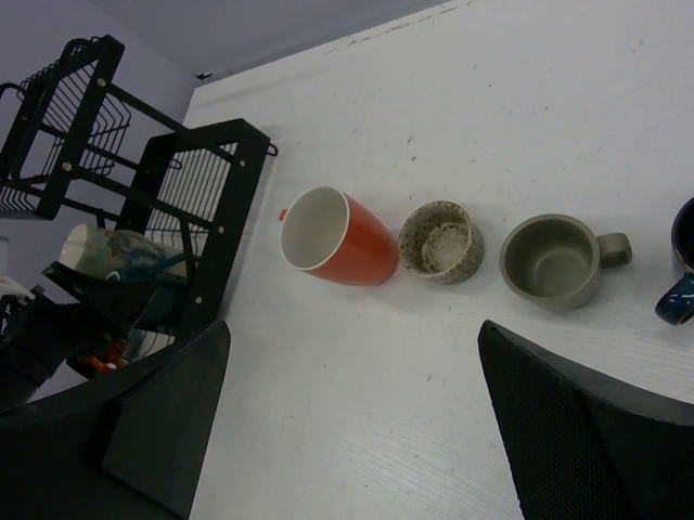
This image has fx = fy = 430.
If this photo were flipped vertically, which side of the grey-olive cup at (553, 259) would the orange cup at (355, 243) appear on, right or left?
A: right
B: left
B: left
Which way would a fan aimed from the speckled beige cup at (441, 243) at the grey-olive cup at (553, 259) push the air, right or left as seen by the camera?
A: left
B: right
B: right
